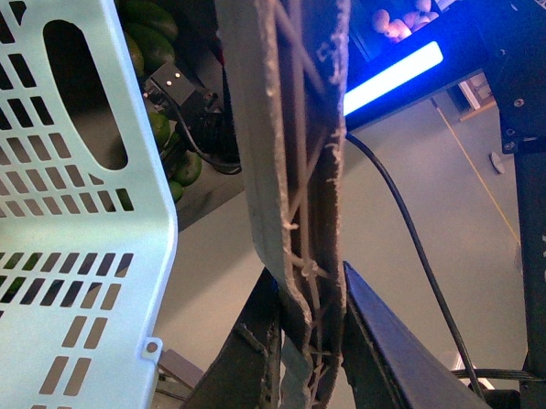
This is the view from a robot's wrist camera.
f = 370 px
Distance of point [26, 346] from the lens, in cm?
22.3 centimeters.
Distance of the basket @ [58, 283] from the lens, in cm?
25.6 centimeters.
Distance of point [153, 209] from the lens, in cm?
26.4 centimeters.
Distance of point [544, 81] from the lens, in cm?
22.6 centimeters.
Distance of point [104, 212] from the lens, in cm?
26.9 centimeters.
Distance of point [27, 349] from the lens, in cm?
22.1 centimeters.
